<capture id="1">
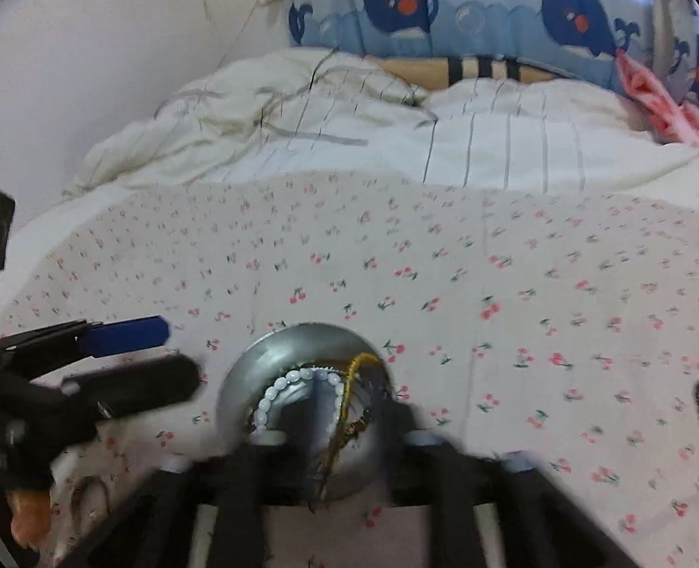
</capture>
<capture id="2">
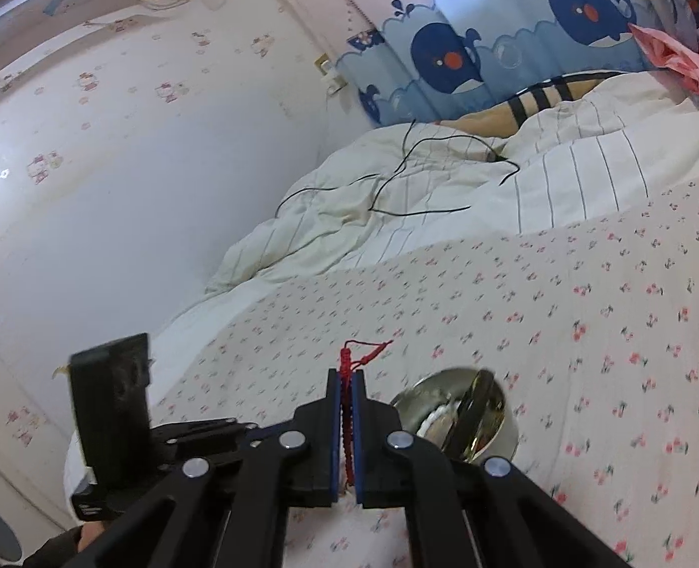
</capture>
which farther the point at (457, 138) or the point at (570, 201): the point at (457, 138)
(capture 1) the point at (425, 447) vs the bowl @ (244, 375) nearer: the point at (425, 447)
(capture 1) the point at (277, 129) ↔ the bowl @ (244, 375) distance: 581 mm
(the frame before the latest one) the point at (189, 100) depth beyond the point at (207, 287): 290 mm
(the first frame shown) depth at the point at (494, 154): 360 mm
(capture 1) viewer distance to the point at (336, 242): 292 mm
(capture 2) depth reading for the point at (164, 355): 564 mm
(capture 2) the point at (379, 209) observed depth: 753 mm
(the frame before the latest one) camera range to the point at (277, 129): 591 mm
